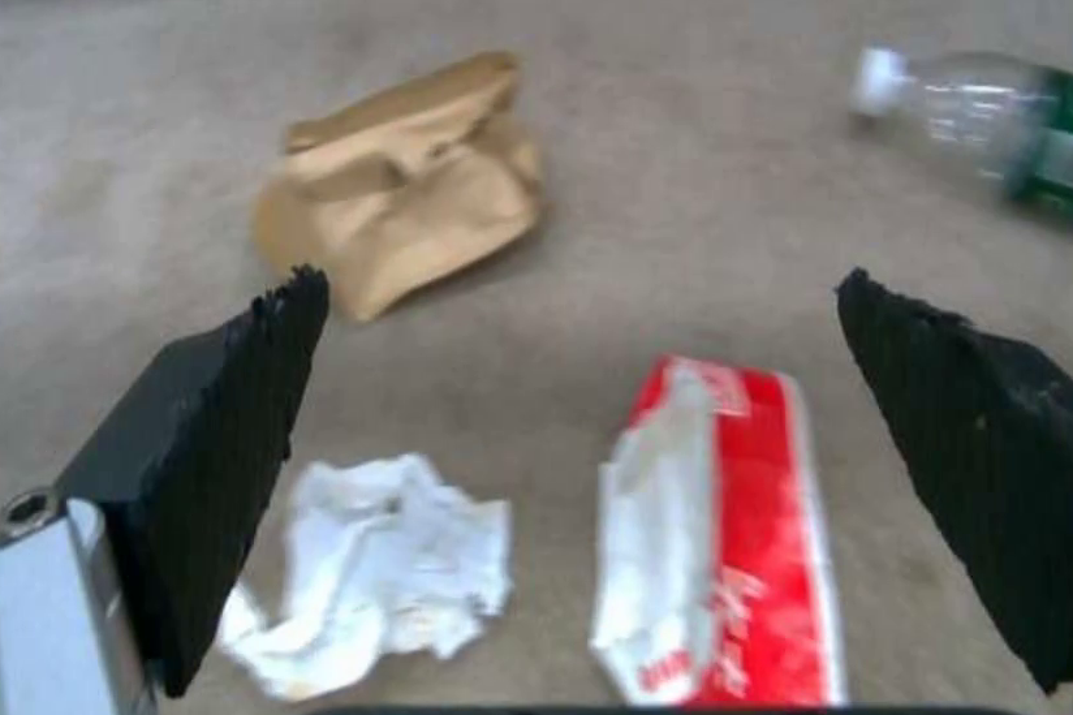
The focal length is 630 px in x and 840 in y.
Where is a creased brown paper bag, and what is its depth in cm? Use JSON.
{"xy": [400, 184], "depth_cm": 36.5}
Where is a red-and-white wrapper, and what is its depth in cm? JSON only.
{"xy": [725, 537], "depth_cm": 26.8}
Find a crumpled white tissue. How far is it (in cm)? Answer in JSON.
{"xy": [365, 568], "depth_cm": 28.7}
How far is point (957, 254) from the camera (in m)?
0.38
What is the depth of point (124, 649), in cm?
6.9
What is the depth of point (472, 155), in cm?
36.4
